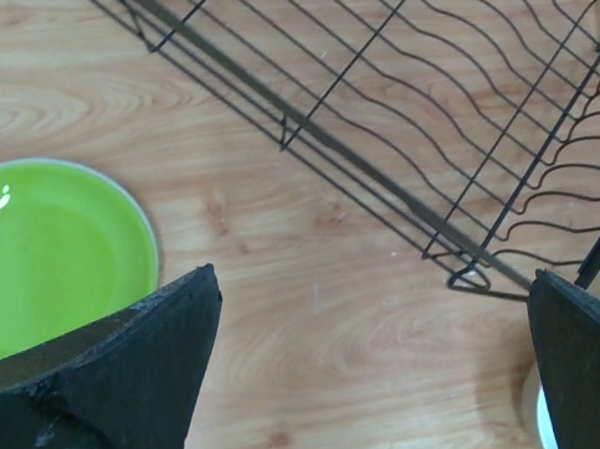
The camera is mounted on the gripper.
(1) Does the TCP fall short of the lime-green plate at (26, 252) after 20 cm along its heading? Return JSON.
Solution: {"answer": false}
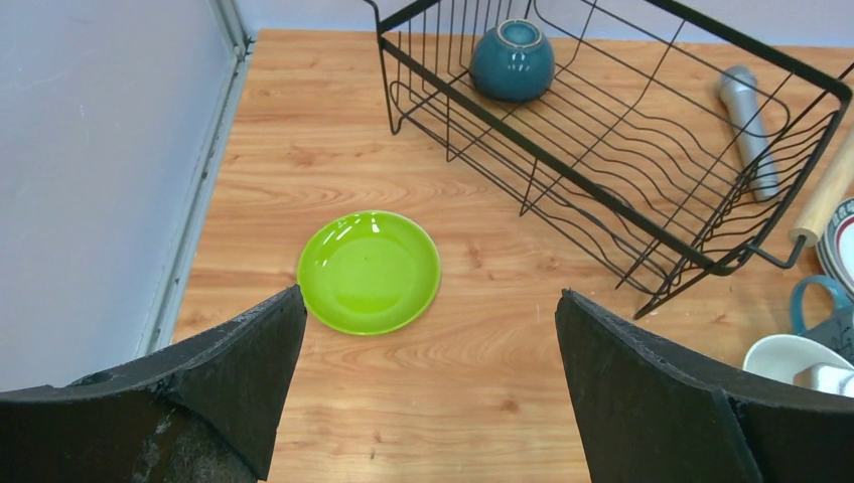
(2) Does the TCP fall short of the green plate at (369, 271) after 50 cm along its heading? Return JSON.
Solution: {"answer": false}
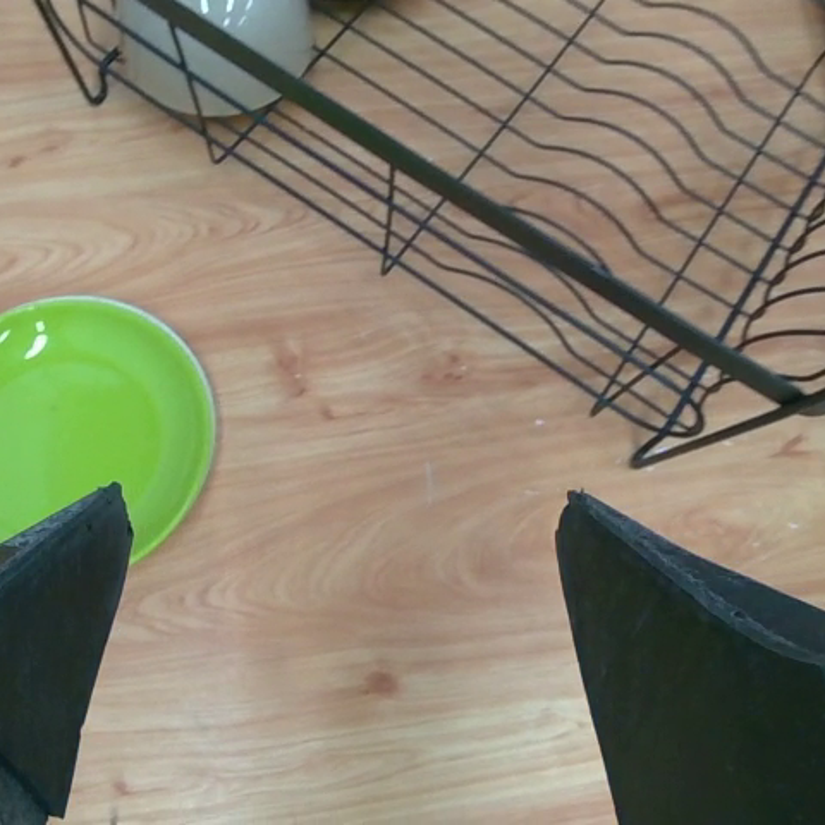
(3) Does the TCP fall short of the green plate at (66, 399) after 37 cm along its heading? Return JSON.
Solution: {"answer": false}
